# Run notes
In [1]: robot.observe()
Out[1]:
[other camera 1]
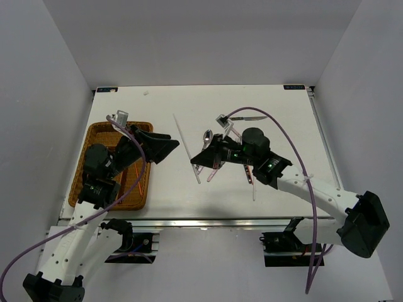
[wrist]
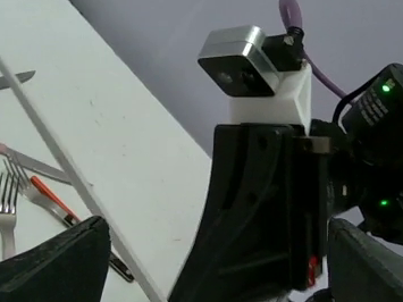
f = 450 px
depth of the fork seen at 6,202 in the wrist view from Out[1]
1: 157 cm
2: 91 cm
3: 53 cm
3
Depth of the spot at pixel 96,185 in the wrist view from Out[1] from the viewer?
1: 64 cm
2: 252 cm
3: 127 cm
1
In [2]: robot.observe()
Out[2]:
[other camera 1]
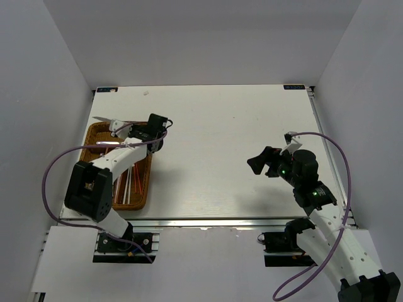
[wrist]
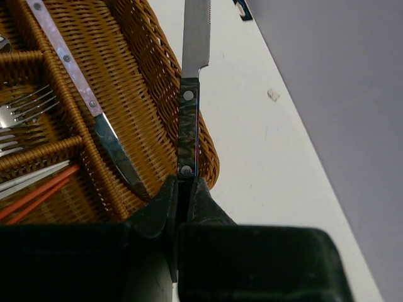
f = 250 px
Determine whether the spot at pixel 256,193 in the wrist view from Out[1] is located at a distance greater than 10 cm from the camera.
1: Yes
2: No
1
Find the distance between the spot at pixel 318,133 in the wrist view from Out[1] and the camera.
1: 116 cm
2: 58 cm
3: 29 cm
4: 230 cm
3
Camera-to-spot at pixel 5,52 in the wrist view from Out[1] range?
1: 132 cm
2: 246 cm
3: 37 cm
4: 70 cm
4
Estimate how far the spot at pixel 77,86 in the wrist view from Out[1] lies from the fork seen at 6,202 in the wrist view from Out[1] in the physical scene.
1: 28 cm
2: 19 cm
1
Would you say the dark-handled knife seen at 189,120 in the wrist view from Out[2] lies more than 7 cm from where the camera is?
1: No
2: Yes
2
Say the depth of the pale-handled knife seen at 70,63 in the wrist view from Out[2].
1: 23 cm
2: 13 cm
1
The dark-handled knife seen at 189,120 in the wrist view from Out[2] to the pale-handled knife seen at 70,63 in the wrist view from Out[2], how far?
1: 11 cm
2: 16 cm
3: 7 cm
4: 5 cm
2
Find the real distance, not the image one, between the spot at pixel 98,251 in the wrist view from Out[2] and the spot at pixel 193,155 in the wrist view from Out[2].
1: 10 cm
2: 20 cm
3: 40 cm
1
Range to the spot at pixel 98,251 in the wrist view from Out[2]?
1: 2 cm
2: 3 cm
2
